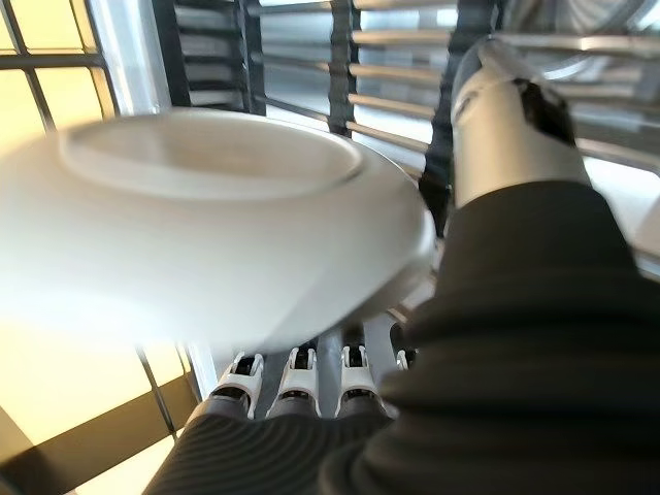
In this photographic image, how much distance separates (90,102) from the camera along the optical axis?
12.16 inches

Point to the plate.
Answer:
(206, 227)
